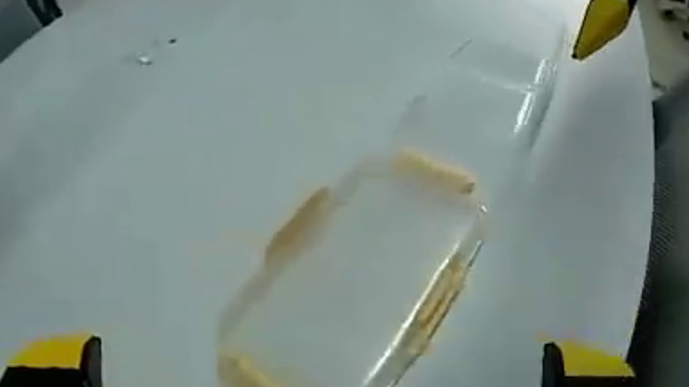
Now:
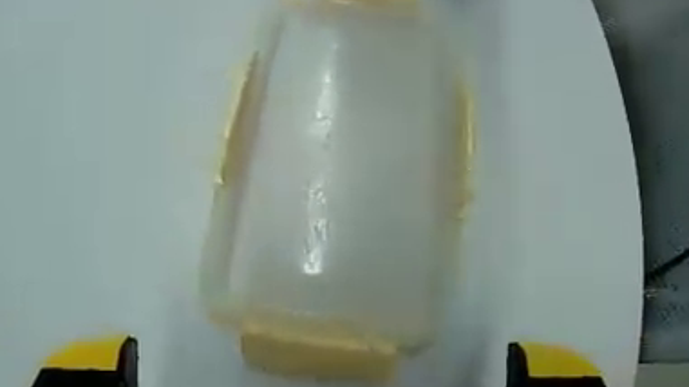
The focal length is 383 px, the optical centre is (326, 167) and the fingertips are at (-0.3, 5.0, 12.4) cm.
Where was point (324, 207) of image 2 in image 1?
[314, 311]
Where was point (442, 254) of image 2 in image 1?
[380, 378]
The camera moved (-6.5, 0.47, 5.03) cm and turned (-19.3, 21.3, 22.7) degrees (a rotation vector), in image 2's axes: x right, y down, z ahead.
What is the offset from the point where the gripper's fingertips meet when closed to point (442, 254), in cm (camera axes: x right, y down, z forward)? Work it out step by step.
Same point in image 1: (380, 378)
Lens distortion: too large to triangulate
Depth by eye ≈ 16.2 cm
Right of the camera ≈ 5.1 cm
Down from the camera ≈ 3.8 cm
Offset = (right, down, depth) - fingertips = (5.1, 3.8, 16.2) - (-0.3, 5.0, 12.4) = (5.4, -1.2, 3.8) cm
Between the fingers? no
